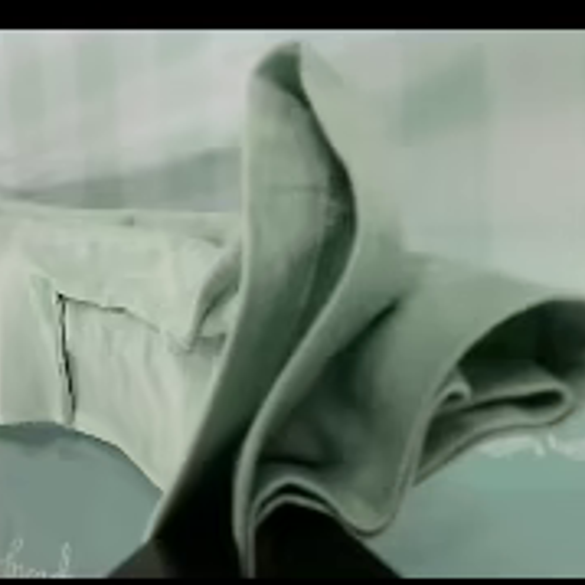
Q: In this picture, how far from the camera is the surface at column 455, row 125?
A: That's 34.0 centimeters.
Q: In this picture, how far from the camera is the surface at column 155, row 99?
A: That's 45.2 centimeters.
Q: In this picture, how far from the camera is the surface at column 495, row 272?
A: That's 33.1 centimeters.
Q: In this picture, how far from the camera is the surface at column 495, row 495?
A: That's 33.2 centimeters.
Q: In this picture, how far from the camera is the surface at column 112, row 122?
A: That's 47.6 centimeters.
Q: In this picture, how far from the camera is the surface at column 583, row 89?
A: That's 30.7 centimeters.
